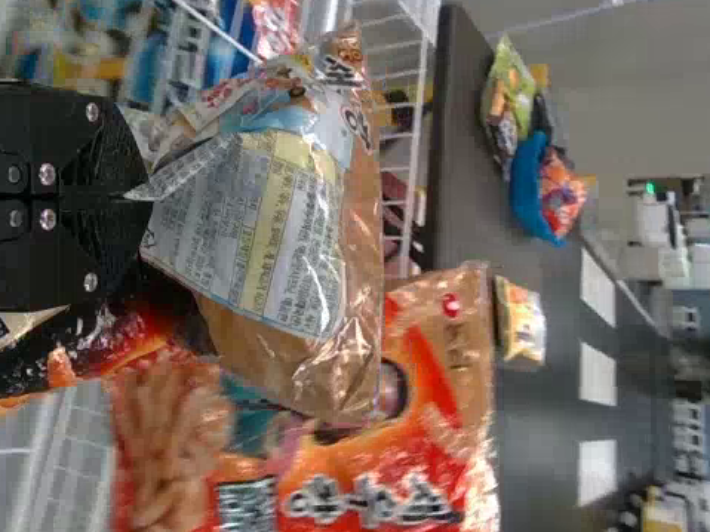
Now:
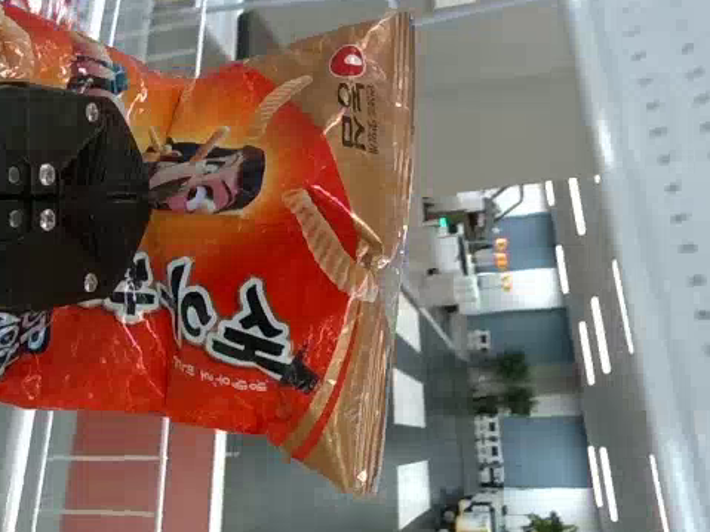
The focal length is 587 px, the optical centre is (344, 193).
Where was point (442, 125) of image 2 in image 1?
[659, 106]
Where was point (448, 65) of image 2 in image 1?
[671, 42]
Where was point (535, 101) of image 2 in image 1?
out of view
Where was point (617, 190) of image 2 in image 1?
out of view
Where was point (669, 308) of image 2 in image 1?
out of view
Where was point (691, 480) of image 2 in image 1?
out of view
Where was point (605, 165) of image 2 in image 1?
out of view
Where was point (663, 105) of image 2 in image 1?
out of view
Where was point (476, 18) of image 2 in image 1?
out of view
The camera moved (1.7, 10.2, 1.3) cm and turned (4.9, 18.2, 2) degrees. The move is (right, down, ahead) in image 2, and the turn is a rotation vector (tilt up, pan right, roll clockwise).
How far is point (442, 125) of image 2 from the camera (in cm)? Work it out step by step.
Same point in image 1: (659, 106)
Lens distortion: small
Without the rotation = (659, 106) rotated by (-4.9, -18.2, -2) degrees = (444, 157)
Parallax in y = 157 - 125 = 32 px
Pixels from centre = 157 - 193 = -36 px
Depth = (focal length × move down - pixels from centre × move ahead) / parallax = (587 × 10.2 - (-36) × 1.3) / 32 = (5987.4 - (-46.8)) / 32 = 6034.2 / 32 = 188.6 cm
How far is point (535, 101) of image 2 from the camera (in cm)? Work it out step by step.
Same point in image 1: out of view, so can't triangulate
Depth ≈ 178.9 cm
